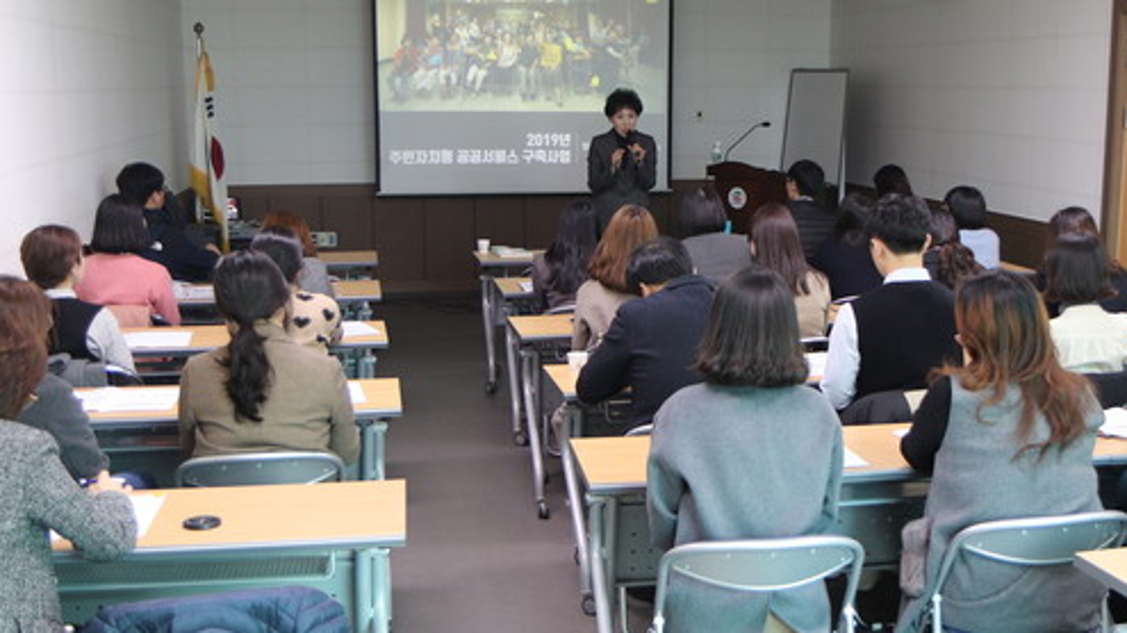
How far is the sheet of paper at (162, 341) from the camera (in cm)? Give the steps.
Edge pixels: (125, 339), (191, 336)
Actual span ≈ 24.4 cm
Apparent span = √((191 - 125)² + (339 - 336)²) = 66 px
Focal length ≈ 1220 px
Distance from the camera = focal length · actual span / apparent span = 1220 · 24.4 / 66 = 451.0 cm
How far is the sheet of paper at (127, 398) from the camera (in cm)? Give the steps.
Edge pixels: (80, 400), (178, 398)
Actual span ≈ 28.7 cm
Apparent span = √((178 - 80)² + (400 - 398)²) = 98 px
Distance from the camera = focal length · actual span / apparent span = 1220 · 28.7 / 98 = 357.3 cm
